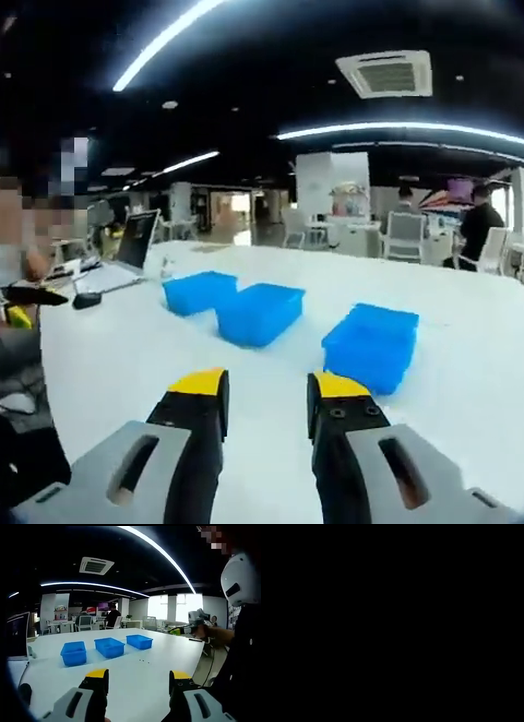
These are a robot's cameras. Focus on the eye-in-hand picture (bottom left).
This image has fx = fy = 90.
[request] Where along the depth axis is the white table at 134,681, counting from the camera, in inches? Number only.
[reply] 9.0
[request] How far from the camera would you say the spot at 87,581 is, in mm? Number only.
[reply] 2653
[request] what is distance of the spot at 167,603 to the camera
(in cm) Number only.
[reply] 408.0
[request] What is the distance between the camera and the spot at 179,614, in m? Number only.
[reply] 3.767
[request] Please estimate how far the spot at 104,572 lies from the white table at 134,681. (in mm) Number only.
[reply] 2858
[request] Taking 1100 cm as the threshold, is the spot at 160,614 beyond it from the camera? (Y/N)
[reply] N
